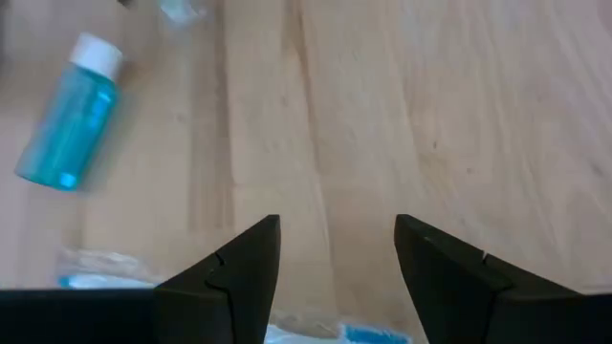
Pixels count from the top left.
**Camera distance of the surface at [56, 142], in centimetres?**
Measured from the camera, the surface at [56, 142] is 17.1 centimetres away.

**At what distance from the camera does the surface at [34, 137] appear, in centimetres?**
The surface at [34, 137] lies at roughly 20.3 centimetres from the camera.

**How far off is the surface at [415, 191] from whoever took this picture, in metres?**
The depth of the surface at [415, 191] is 0.143 metres.

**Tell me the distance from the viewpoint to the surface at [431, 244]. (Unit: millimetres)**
In camera coordinates, the surface at [431, 244] has a depth of 80 millimetres.

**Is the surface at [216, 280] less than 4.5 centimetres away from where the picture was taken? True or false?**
False

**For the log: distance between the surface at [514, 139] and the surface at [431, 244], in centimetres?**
The surface at [514, 139] and the surface at [431, 244] are 9.2 centimetres apart.

